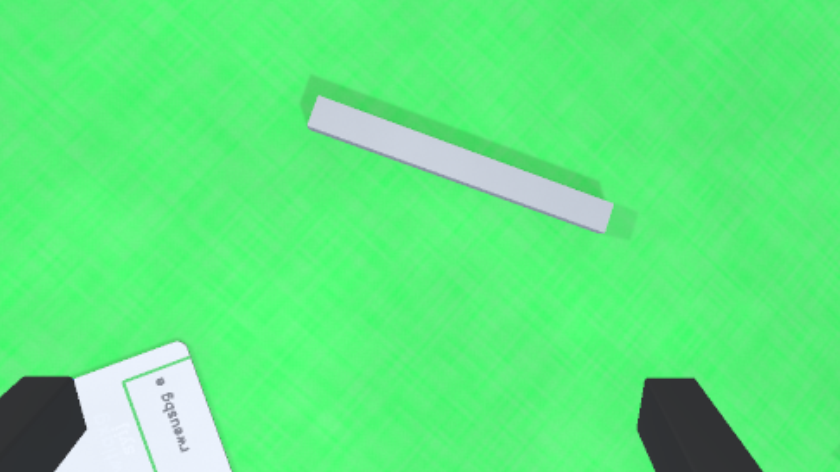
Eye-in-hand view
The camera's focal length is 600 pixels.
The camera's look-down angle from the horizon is 84°.
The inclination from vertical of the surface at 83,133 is 90°.
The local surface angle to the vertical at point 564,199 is 90°.
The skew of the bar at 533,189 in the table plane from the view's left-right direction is 19°.
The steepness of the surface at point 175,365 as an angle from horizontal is 0°.
